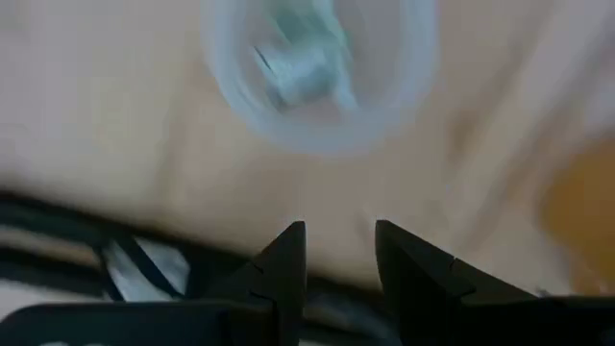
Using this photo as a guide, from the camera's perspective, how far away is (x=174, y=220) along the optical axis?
0.818 feet

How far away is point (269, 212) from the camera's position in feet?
0.82

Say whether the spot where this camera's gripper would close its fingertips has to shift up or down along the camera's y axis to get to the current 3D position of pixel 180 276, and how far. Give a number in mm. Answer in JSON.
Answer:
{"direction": "down", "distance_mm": 56}

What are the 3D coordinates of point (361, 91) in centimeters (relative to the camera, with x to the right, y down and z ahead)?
(3.5, -5.8, 21.2)

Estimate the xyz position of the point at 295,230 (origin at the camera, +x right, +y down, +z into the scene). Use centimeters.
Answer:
(-0.5, 1.7, 9.9)

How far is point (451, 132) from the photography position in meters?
0.23

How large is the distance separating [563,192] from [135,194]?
33.6cm

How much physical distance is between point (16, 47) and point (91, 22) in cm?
5.0

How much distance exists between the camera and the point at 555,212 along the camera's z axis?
0.826 ft

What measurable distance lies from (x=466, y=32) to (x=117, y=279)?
30.5cm

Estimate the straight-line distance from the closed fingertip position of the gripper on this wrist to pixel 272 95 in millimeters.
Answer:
128

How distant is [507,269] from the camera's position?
290 millimetres

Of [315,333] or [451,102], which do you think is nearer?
[451,102]

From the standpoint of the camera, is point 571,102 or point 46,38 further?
point 571,102

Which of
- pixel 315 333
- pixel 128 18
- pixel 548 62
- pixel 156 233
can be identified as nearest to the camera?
pixel 128 18

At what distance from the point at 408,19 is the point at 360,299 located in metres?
0.22

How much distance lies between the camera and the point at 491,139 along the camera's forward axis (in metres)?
0.23

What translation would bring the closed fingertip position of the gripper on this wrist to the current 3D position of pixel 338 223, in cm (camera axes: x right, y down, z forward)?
(1.3, 2.0, 14.8)

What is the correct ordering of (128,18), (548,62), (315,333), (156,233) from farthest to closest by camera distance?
(315,333)
(156,233)
(548,62)
(128,18)

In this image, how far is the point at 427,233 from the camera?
0.27m

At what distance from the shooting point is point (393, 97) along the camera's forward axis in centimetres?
21.5

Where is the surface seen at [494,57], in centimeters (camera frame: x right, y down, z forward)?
(12.4, -8.0, 20.7)

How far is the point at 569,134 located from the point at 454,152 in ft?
0.29

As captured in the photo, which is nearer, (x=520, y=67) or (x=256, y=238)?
(x=520, y=67)

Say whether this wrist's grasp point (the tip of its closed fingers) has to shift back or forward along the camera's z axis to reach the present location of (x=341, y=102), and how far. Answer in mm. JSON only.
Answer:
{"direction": "forward", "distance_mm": 106}

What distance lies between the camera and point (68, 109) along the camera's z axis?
0.21m

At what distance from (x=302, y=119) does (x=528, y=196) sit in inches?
7.86
